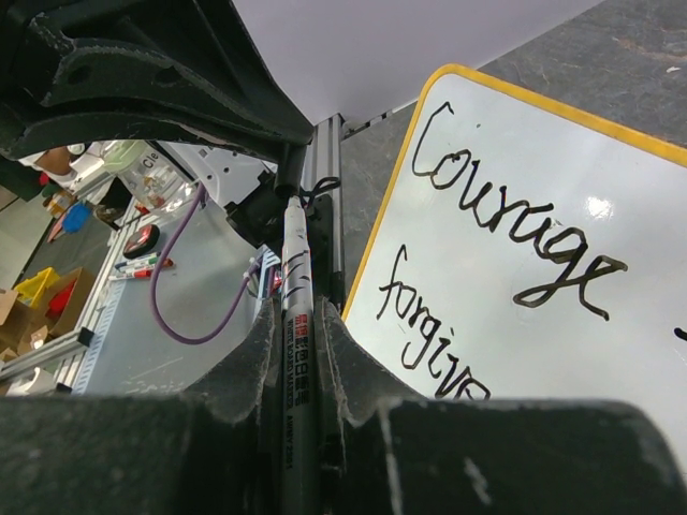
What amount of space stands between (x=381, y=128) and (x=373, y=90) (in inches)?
4.04

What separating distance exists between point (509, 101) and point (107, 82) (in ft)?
0.670

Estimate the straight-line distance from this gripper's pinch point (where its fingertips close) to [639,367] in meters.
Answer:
0.143

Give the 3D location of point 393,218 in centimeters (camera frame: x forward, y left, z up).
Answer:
(34.7, -3.6, 2.9)

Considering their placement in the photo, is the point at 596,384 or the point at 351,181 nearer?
the point at 596,384

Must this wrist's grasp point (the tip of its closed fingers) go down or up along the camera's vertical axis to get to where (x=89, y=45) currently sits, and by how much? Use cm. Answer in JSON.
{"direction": "up", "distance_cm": 7.3}

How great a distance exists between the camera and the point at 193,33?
0.172 m

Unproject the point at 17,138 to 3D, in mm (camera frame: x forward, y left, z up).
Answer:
(130, 97, 35)

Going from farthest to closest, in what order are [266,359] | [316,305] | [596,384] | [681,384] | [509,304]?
[509,304] > [596,384] > [681,384] > [316,305] > [266,359]

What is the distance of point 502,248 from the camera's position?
0.258 metres

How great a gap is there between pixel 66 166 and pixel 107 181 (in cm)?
13.0

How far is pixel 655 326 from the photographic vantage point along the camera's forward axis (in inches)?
7.53

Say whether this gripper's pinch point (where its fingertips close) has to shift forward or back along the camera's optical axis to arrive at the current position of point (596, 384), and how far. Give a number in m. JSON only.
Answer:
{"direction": "forward", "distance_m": 0.062}

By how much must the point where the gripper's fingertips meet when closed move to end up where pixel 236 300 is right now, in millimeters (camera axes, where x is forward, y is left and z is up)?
(467, 131, -41)

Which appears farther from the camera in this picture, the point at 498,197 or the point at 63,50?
the point at 498,197

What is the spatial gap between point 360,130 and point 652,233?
0.625 m

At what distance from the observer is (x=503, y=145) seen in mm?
259

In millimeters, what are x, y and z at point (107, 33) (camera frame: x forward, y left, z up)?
(133, 70, 67)

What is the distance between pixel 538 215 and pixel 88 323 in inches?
32.97

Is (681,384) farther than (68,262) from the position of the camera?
No

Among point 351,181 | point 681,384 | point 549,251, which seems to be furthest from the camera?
point 351,181

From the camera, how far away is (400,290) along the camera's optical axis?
337mm

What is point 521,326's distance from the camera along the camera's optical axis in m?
0.246

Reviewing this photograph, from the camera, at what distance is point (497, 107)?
0.263 meters

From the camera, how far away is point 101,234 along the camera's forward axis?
3436 mm

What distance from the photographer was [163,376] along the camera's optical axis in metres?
0.618

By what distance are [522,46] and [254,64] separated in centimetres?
56.2
